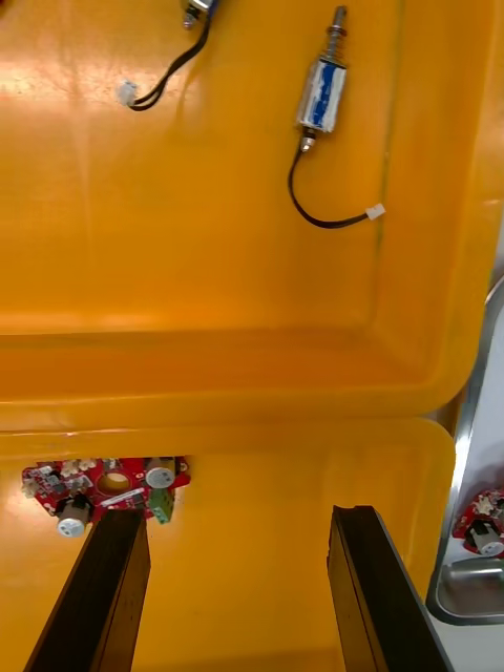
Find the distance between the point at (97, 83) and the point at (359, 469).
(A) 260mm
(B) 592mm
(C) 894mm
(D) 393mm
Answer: A
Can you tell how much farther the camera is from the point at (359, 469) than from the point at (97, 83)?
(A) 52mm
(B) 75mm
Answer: B
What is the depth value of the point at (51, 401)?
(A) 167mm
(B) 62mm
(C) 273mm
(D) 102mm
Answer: A
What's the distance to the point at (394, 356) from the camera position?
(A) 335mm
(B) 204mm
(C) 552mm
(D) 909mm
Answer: B
